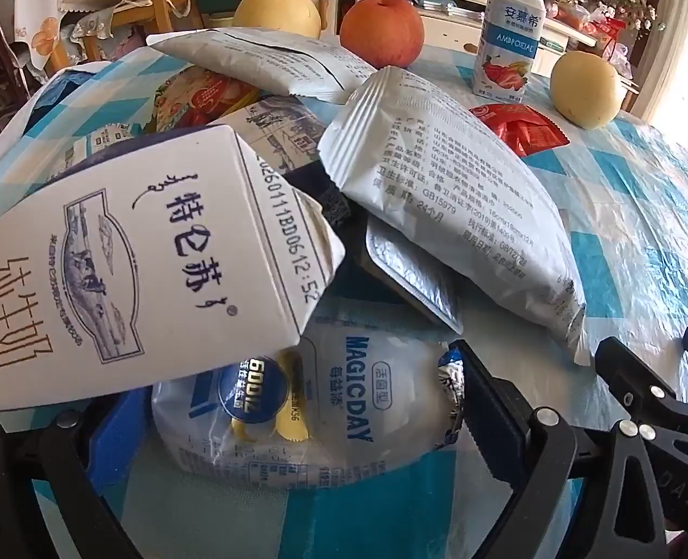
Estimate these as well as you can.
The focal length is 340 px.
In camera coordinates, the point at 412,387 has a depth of eight centimetres.
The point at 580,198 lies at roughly sixteen centimetres from the camera.
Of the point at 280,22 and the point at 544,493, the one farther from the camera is the point at 280,22.
